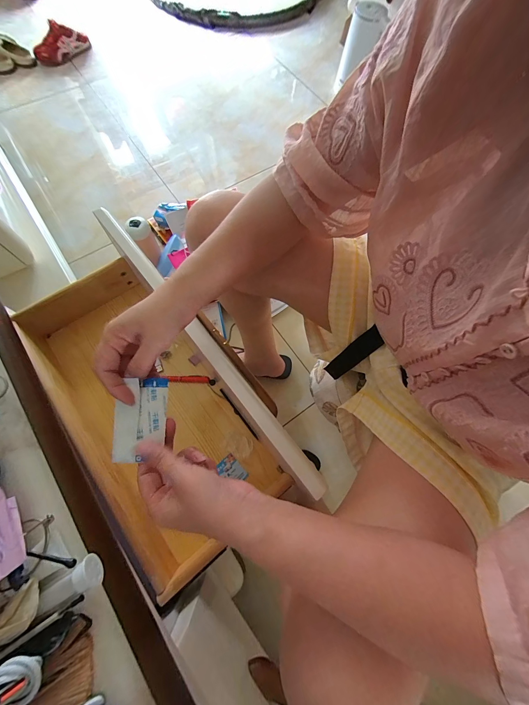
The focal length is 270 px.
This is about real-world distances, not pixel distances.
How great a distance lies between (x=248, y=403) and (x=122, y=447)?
6.65 inches

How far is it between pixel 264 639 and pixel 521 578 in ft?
1.561

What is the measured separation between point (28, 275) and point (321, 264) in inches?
26.96

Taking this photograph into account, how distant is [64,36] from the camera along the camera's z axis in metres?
0.907

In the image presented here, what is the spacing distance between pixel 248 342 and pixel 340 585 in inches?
17.17

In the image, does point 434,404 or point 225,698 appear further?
point 225,698

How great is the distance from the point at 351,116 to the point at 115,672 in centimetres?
49.5

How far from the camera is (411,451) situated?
0.336 metres

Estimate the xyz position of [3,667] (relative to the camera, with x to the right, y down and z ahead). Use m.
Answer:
(-0.167, 0.201, 0.175)

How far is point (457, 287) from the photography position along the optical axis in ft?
0.714

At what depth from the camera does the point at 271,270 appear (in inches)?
14.56

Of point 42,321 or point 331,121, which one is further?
point 42,321

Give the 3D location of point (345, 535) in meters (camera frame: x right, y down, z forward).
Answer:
(0.067, 0.153, 0.227)

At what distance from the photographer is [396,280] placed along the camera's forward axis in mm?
278

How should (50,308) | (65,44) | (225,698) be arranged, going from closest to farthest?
1. (225,698)
2. (50,308)
3. (65,44)

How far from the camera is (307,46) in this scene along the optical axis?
123.3cm

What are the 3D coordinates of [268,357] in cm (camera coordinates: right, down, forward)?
(0.9, 1.0, 65.3)

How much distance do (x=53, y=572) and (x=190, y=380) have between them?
1.143 feet

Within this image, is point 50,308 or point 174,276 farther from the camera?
point 50,308

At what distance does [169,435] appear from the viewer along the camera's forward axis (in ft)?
0.951

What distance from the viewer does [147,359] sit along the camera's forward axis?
283 millimetres

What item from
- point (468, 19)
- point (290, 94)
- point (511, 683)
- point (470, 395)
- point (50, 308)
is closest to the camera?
point (468, 19)

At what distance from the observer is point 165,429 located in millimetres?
288
